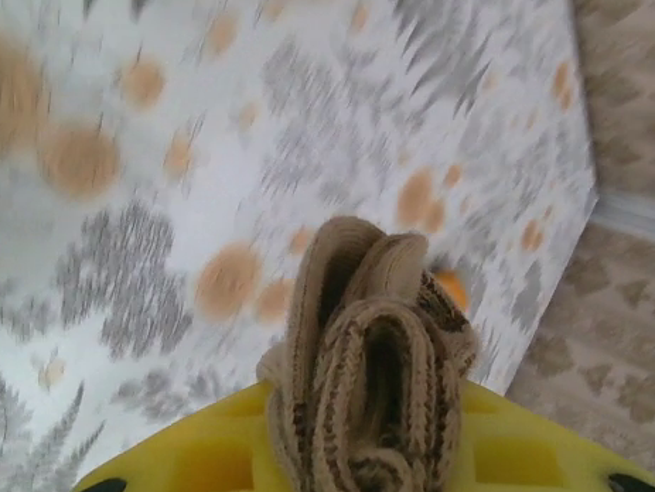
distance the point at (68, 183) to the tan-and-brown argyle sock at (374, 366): 173 millimetres
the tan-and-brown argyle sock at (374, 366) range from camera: 86 millimetres
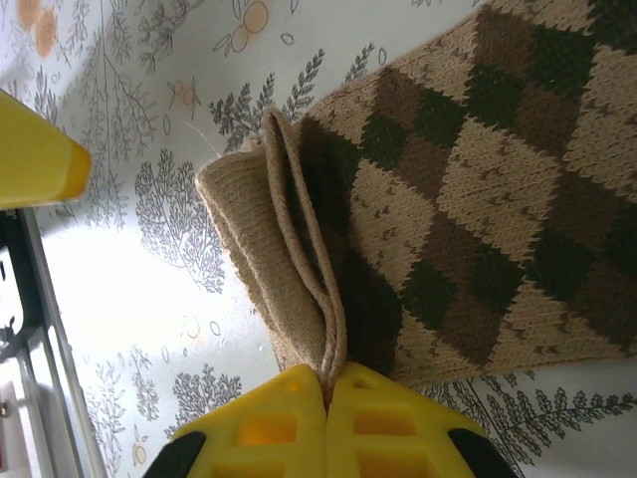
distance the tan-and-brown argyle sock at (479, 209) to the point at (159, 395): 155 millimetres
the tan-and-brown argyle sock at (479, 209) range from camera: 89 millimetres
